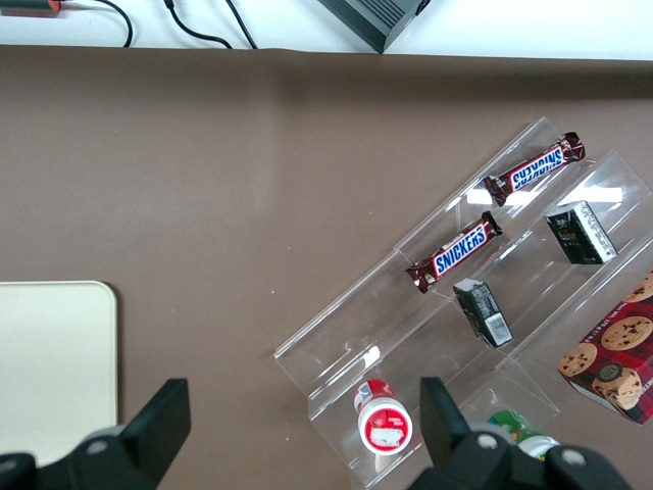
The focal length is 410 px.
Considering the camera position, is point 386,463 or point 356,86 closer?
point 386,463

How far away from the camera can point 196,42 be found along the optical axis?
59.4cm

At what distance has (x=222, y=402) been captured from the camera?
22.91 inches

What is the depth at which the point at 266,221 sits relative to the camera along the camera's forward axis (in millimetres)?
588

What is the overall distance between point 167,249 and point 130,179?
0.376 ft

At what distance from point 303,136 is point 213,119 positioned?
0.132 meters

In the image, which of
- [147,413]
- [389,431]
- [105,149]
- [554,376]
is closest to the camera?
[147,413]

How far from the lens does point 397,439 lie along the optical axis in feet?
1.273

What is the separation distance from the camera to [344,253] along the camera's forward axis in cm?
59.1

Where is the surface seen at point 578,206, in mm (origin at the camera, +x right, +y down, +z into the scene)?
(264, -38, 439)

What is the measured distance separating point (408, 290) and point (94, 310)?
44.6 cm

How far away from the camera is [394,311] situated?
0.585m

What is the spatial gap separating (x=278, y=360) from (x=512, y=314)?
0.343 meters

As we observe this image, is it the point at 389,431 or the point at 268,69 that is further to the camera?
the point at 268,69

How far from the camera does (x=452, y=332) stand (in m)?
0.584

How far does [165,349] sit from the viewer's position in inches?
22.88

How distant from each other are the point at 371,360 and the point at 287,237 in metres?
0.213

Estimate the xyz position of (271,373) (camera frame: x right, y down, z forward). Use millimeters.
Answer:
(-88, 189, 584)

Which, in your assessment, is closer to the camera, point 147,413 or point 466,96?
point 147,413

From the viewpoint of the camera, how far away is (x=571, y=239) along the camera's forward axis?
1.509ft

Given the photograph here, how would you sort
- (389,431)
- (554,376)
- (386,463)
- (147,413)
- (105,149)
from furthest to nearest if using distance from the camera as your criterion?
(105,149)
(554,376)
(386,463)
(389,431)
(147,413)

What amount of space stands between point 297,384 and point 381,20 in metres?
0.516

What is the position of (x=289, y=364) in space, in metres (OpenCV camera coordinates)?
(-0.063, 0.177, 0.581)
